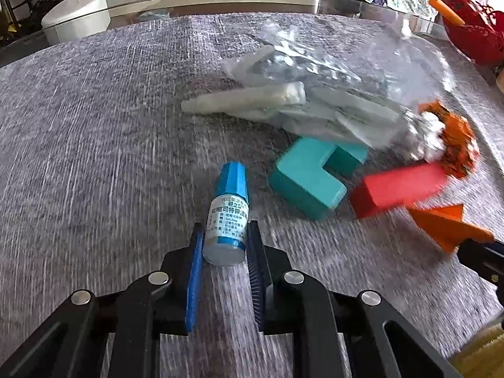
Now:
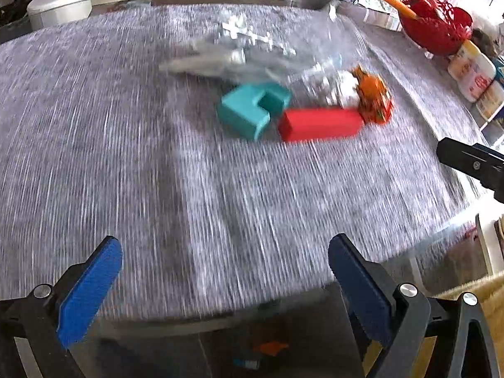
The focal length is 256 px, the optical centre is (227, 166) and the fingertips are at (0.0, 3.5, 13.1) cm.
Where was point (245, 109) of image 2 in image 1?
[311, 176]
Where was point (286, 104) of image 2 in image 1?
[362, 164]
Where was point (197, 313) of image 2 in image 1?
out of view
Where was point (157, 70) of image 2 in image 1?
[179, 108]
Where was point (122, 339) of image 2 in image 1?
out of view
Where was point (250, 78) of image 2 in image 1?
[312, 125]
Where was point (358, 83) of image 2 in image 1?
[444, 127]
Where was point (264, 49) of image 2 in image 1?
[326, 79]
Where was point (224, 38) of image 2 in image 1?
[275, 65]
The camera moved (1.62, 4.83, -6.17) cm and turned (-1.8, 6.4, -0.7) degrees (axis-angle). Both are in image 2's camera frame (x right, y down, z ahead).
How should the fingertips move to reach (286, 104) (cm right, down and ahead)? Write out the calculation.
Match in image 1: (362, 164)
Lens distortion: noticeable, but triangulation still works here
Corrected for the turn = (362, 164) rotated by (1.8, -6.4, 0.7) degrees = (327, 158)
Parallax in y = 158 − 104 = 54 px
Pixels from centre = 158 − 166 = -8 px
Depth = (focal length × move down − pixels from centre × move ahead) / parallax = (256 × 4.83 − (-8) × (-6.17)) / 54 = (1236.48 − 49.36) / 54 = 1187.12 / 54 = 22.0 cm
Right of the camera ≈ 5.3 cm
Down from the camera ≈ -5.5 cm
Offset = (right, down, depth) − fingertips = (5.3, -5.5, 22.0) − (0.0, 3.5, 13.1) = (5.3, -9.0, 8.9) cm
Would closing now pinch that exact spot? no
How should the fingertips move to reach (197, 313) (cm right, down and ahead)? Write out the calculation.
Match in image 1: out of view, so can't triangulate
Depth ≈ 13.3 cm
Right of the camera ≈ -1.8 cm
Down from the camera ≈ 8.8 cm
Offset = (right, down, depth) − fingertips = (-1.8, 8.8, 13.3) − (0.0, 3.5, 13.1) = (-1.8, 5.3, 0.2) cm
Would closing now pinch that exact spot? no
